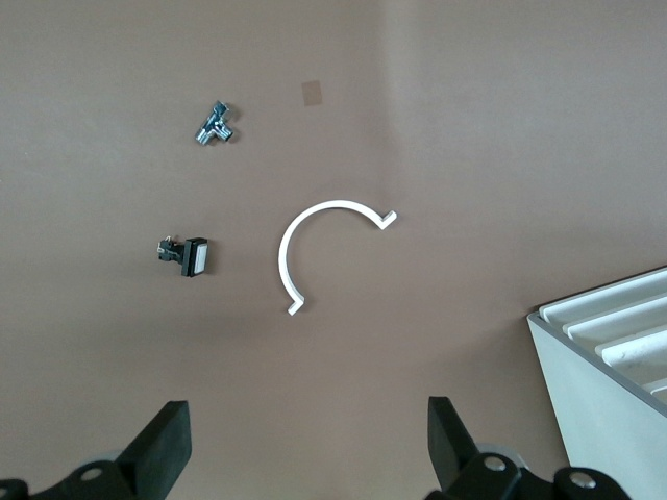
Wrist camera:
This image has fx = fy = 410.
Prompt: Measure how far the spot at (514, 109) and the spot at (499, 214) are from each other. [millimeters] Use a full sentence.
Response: The vector from the spot at (514, 109) to the spot at (499, 214) has a length of 137 mm.

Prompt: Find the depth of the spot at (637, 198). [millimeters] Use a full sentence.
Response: Seen from the camera, the spot at (637, 198) lies at a depth of 543 mm.

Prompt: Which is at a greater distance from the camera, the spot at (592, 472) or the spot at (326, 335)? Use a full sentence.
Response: Between the spot at (326, 335) and the spot at (592, 472), the one that lies farther from the camera is the spot at (326, 335).

